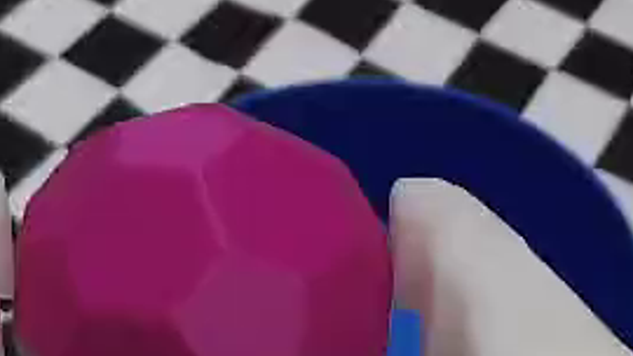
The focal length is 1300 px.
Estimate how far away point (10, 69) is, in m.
0.301
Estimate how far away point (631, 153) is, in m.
0.278
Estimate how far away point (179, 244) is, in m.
0.114
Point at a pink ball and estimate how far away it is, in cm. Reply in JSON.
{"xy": [205, 284], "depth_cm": 11.1}
